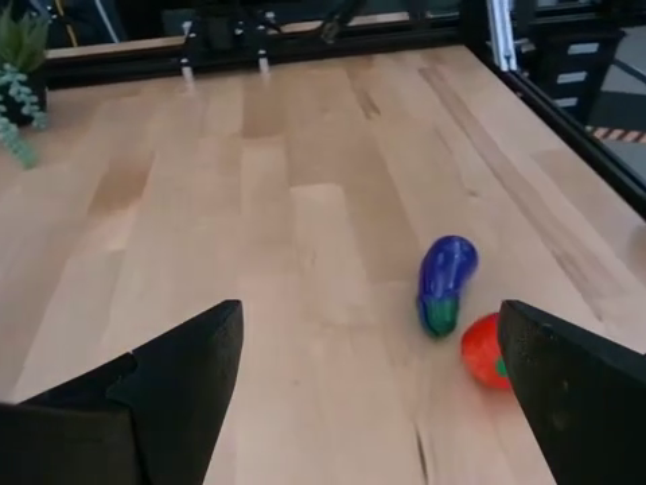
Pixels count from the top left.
(1) Is the point at (x=399, y=146) nearer to the point the photo was taken from than the point at (x=287, y=30)? Yes or no?
Solution: Yes
(2) In this picture, how far from the camera is the point at (x=569, y=315)?
Solution: 11.2 inches
(3) From the camera, how far is the point at (x=120, y=398)?
Solution: 2.4 inches
(4) What is the depth value of the point at (x=54, y=221)?
Solution: 15.5 inches
